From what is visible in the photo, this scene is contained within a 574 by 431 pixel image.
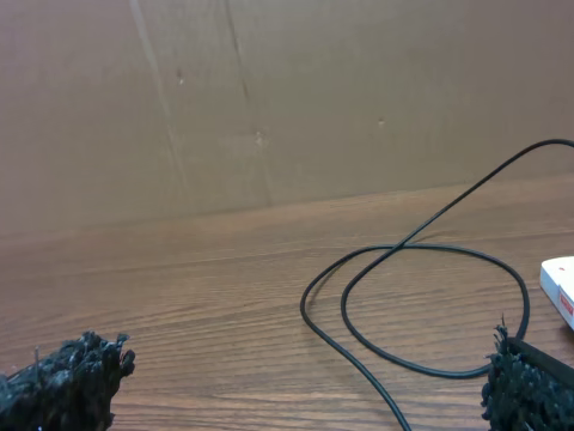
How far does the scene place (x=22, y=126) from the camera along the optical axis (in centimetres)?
68.2

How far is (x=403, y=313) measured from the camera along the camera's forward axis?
1.203 feet

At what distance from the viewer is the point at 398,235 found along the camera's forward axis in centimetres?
49.5

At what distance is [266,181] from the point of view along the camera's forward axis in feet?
2.13

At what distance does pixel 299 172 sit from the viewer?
632mm

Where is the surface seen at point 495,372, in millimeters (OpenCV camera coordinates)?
(51, 38, 91)

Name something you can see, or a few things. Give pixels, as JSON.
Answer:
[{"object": "cable", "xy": [443, 248]}]

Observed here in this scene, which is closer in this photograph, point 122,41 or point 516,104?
point 516,104

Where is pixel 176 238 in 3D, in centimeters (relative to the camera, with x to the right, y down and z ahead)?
(-17.4, 3.7, 62.2)

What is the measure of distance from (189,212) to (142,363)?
35.2cm

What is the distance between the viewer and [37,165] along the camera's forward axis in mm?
712

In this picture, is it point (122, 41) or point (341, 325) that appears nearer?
point (341, 325)

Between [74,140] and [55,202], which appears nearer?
[74,140]

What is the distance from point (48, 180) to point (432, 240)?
2.186 feet

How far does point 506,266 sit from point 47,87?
2.345ft

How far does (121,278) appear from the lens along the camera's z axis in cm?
54.5

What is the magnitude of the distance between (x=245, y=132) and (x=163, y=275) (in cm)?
25.2

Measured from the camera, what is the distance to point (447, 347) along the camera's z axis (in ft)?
1.05
